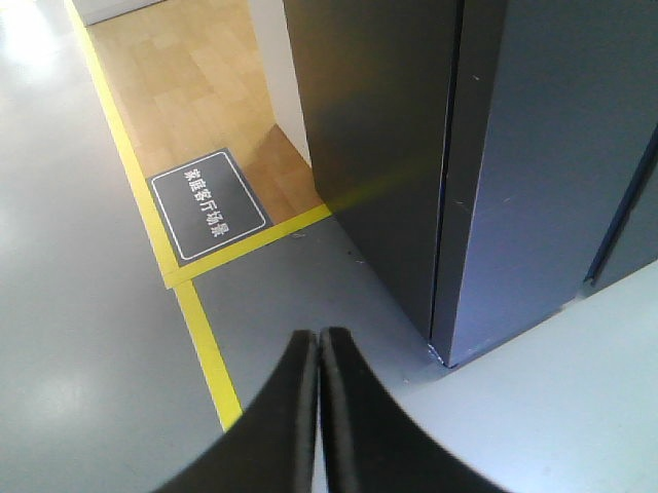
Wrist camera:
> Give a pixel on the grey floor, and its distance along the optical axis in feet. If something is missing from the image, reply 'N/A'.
(83, 359), 4.1 feet
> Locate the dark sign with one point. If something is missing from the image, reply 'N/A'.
(207, 205)
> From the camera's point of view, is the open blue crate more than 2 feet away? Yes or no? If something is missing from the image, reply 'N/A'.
N/A
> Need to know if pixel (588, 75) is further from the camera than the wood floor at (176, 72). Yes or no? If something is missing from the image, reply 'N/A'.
No.
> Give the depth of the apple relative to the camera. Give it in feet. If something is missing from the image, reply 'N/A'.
N/A
